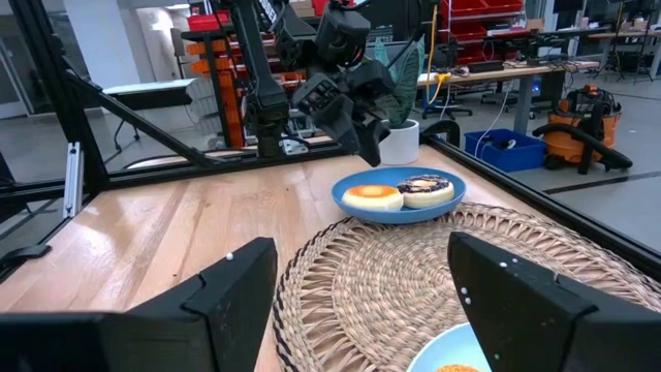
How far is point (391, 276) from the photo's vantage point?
1.196 ft

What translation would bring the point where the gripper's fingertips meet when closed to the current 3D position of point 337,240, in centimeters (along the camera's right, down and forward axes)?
(-0.4, 5.0, 33.3)

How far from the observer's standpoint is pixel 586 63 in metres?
2.559

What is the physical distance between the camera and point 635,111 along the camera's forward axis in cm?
389.6

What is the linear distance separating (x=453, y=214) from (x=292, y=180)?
31.6cm

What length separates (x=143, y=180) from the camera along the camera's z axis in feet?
2.318

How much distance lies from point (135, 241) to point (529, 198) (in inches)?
23.14

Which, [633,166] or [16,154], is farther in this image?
[16,154]

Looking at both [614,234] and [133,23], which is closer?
[614,234]

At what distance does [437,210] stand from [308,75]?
29.3 cm

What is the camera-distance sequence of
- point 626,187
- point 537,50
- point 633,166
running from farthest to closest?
point 537,50, point 633,166, point 626,187

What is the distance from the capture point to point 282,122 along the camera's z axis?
72.6 centimetres

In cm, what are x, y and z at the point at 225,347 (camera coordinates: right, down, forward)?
(-2.1, 3.1, 6.5)

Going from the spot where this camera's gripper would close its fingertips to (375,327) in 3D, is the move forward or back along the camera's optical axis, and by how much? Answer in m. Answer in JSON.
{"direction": "forward", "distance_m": 0.194}

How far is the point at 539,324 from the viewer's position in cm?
6.7

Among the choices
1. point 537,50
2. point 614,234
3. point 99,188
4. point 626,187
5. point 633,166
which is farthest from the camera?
point 537,50

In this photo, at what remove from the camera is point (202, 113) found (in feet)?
9.189

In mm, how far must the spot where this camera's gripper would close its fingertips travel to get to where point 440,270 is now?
287

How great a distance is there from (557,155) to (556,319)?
3134 millimetres

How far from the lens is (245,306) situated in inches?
2.95

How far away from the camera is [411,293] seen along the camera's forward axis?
0.337 metres

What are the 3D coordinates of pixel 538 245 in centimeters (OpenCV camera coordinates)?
(24.6, 6.8, 39.6)

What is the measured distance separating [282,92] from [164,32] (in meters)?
4.713

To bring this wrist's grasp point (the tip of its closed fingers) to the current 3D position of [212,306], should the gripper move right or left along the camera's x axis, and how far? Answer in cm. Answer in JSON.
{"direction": "left", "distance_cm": 3.2}

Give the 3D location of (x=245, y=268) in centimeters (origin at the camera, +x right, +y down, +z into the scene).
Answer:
(-2.0, 1.8, 7.6)

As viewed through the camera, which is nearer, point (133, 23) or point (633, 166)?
point (633, 166)

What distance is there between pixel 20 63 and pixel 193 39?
341.0cm
